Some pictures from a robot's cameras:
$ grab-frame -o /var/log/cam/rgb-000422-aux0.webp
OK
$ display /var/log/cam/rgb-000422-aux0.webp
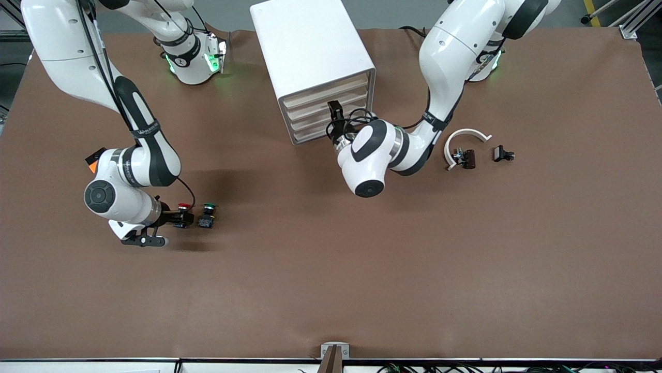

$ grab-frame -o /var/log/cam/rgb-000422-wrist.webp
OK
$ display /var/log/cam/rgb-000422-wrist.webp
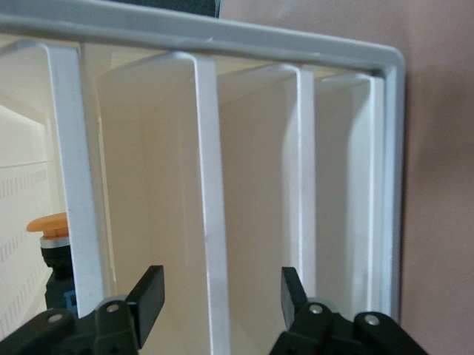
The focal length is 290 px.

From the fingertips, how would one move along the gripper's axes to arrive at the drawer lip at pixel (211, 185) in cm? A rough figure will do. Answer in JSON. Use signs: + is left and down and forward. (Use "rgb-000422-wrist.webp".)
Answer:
{"left_cm": 1, "down_cm": -6, "forward_cm": 0}
